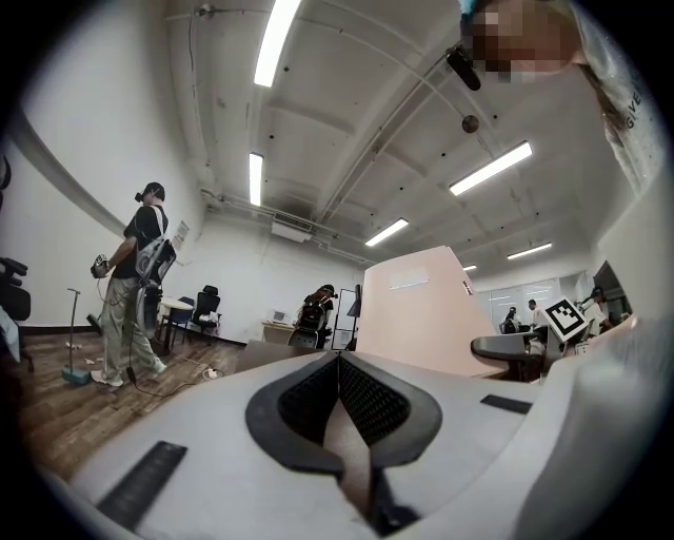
(1) distance camera the spot at (235,315)
(Unit: centimeters) A rough figure will do.
Solution: roughly 331 centimetres
(2) distance camera the folder at (421,315)
(Unit: centimeters) A rough figure will do.
Solution: roughly 28 centimetres
(3) distance camera the spot at (337,192)
(Unit: centimeters) A rough figure will do.
Solution: roughly 298 centimetres
(4) distance camera the spot at (375,138)
(Unit: centimeters) A rough figure will do.
Solution: roughly 183 centimetres
